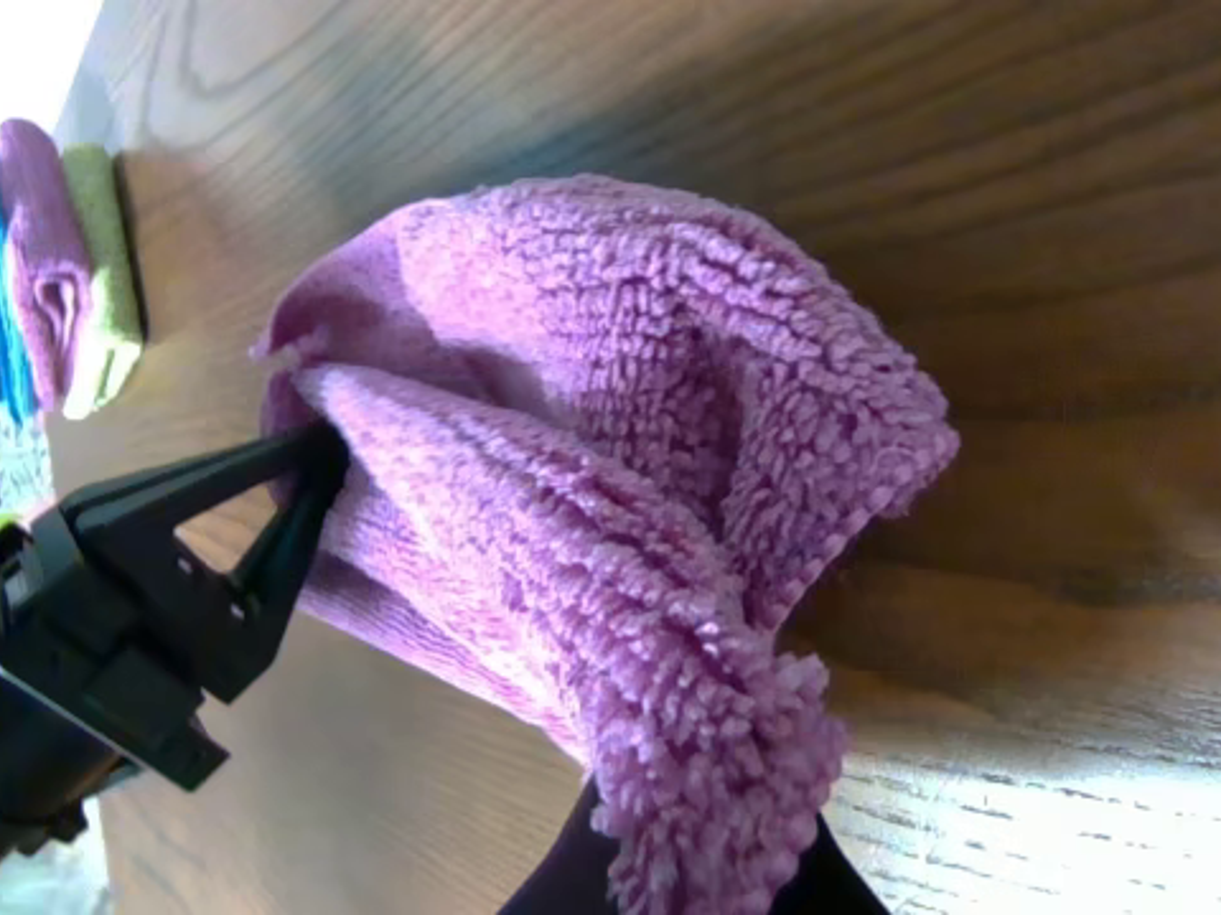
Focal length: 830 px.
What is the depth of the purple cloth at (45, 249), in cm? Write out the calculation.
Physical size: about 15.7 cm
Opposite edges: (26, 123), (66, 387)
Apparent size = sqrt((66 - 26)^2 + (387 - 123)^2) = 267 px
Depth = focal length * physical size / apparent size = 830 * 15.7 / 267 = 48.8 cm
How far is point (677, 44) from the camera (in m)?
0.16
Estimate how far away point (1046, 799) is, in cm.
12.2
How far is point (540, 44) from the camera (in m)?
0.19
